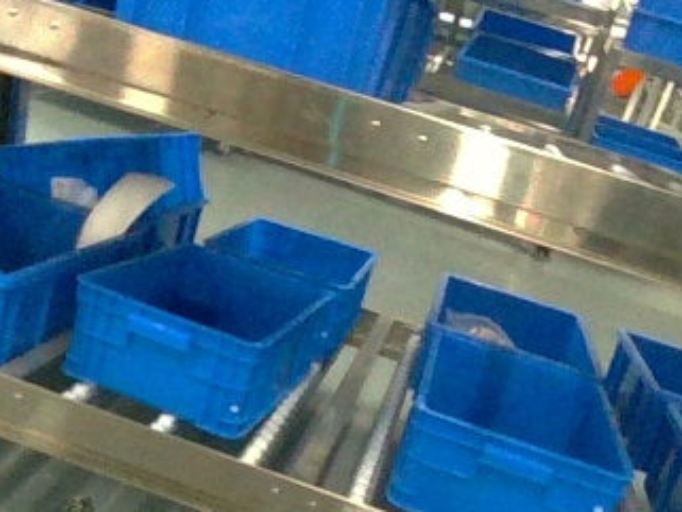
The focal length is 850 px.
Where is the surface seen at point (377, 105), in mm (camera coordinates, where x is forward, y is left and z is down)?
(998, -41, -172)

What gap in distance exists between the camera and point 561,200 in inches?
39.66

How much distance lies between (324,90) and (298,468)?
615 mm

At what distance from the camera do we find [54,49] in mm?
1057

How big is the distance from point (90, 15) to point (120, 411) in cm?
62.9

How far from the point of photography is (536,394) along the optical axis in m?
1.603

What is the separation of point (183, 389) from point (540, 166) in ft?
2.112

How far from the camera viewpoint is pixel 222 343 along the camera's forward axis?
50.05 inches

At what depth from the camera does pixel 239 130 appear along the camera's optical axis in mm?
1031

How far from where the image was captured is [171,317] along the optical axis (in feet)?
4.242

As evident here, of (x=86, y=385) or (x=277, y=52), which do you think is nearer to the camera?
(x=277, y=52)

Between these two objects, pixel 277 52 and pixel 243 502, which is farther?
pixel 243 502

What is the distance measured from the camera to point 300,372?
158.0cm

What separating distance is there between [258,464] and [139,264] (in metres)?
0.441

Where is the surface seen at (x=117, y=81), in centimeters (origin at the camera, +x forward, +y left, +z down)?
(105.0, 27.1, -21.0)

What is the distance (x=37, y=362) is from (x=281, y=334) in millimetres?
391

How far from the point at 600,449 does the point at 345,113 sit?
2.460 feet

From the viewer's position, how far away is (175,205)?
6.286ft

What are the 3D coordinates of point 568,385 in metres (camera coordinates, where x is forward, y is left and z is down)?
(1.587, -0.427, 0.246)

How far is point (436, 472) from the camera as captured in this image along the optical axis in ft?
4.087
